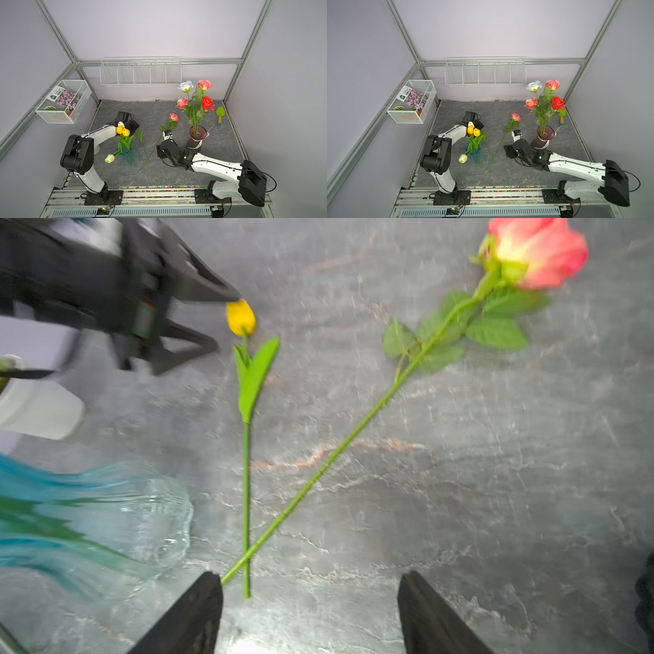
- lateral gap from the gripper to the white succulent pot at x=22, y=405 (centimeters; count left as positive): +35.9
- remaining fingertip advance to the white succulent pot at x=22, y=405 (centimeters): 24.7
